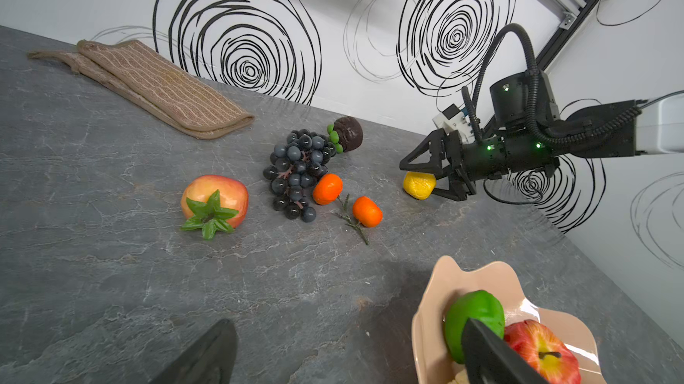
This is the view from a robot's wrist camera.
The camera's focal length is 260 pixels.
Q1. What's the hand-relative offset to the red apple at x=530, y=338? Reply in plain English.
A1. Approximately 6.6 inches to the right, 5.4 inches down and 3.5 inches forward.

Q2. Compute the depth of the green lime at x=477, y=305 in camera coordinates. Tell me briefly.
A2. About 9.7 inches.

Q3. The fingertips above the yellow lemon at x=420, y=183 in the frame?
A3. No.

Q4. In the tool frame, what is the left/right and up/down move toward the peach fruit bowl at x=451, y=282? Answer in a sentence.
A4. To center the peach fruit bowl at x=451, y=282 on the tool axis, the gripper moves 4.4 inches to the right and 5.0 inches down.

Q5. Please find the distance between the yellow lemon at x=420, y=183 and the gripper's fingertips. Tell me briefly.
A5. Roughly 15.2 inches.

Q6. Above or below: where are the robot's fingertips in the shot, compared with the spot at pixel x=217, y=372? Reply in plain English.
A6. In the shot, the robot's fingertips are above the spot at pixel x=217, y=372.

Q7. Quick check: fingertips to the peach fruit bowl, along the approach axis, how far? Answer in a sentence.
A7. The peach fruit bowl is 5.6 inches ahead.

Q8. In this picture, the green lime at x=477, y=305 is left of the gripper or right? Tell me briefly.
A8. Looks like right.

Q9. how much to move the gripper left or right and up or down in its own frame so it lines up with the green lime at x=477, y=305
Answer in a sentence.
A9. The in-plane displacement from the gripper axis to the green lime at x=477, y=305 amounts to 4.8 inches to the right and 4.7 inches down.

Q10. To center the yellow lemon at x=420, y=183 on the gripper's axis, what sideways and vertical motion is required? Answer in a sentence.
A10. Aligning the claw with the yellow lemon at x=420, y=183 in the tool frame takes 5.1 inches to the right and 4.6 inches down.

